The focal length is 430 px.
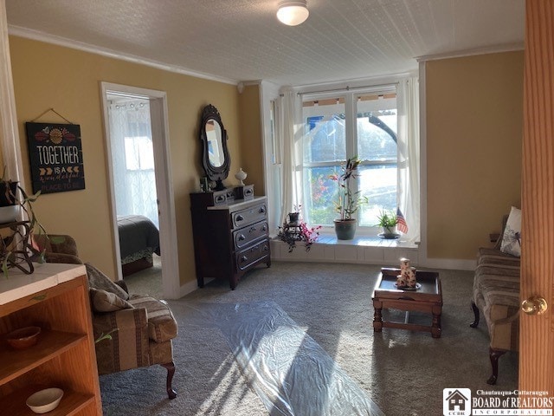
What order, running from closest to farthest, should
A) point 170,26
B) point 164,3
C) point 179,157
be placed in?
point 164,3
point 170,26
point 179,157

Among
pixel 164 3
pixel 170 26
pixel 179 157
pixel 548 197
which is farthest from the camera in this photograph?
pixel 179 157

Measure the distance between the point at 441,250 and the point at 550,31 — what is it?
13.7 ft

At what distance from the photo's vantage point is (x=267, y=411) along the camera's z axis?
2414mm

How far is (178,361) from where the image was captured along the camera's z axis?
3.03 meters

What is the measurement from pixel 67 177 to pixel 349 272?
3.13m

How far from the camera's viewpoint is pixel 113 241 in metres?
3.58

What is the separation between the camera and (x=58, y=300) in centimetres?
181

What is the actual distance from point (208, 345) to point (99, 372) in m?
0.98

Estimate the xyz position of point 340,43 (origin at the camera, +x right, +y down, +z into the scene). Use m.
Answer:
(0.55, -1.41, 3.74)

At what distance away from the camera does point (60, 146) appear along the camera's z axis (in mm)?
3104

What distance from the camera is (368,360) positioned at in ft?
9.48

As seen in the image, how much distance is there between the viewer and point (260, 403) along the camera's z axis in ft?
8.18

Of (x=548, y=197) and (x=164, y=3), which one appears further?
(x=164, y=3)

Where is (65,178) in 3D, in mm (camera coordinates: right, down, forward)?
(-1531, -216, 3143)

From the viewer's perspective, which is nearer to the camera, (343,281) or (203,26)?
(203,26)

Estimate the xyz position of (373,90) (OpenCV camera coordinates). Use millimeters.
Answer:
(1261, -1533, 5676)

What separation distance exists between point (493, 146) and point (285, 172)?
8.55ft

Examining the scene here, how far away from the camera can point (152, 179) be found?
6.43m

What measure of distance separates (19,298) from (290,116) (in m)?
4.85

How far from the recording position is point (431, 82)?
4.70m

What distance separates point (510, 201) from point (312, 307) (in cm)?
244

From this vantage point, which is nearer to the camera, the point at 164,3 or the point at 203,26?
the point at 164,3
